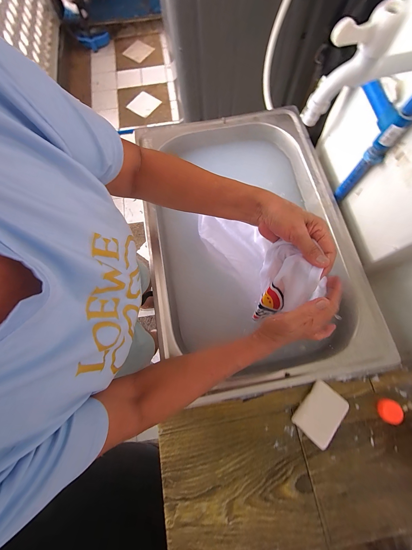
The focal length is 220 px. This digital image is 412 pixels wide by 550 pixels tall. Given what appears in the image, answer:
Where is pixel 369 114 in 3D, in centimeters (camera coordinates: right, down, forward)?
(50.5, -49.4, 66.7)

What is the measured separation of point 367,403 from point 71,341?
436mm

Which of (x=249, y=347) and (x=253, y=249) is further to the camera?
(x=253, y=249)

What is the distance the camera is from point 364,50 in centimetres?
21.6

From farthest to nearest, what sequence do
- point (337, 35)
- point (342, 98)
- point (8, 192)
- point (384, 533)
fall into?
point (342, 98)
point (384, 533)
point (337, 35)
point (8, 192)

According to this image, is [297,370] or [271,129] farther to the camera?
[271,129]

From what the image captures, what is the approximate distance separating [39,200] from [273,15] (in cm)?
91.6

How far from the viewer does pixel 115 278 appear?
0.230 metres

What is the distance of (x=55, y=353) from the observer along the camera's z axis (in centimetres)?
16.9

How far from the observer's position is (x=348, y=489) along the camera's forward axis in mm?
316

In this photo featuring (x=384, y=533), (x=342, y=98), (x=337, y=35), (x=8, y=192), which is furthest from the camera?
(x=342, y=98)

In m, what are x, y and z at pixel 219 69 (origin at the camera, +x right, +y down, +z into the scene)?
(0.050, -0.775, 0.816)

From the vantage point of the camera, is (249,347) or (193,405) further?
(193,405)

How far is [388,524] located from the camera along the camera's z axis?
0.302 m

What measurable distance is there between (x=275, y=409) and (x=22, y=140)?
1.449 ft

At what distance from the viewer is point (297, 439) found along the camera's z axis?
1.107 ft

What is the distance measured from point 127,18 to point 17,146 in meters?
2.492

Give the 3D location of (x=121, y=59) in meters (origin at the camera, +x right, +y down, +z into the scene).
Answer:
(-0.673, -1.709, 1.722)

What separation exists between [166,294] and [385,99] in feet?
1.556

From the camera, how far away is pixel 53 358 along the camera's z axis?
167mm

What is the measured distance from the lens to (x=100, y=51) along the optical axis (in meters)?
1.726

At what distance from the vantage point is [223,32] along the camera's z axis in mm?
723

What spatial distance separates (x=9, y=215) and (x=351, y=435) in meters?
0.497
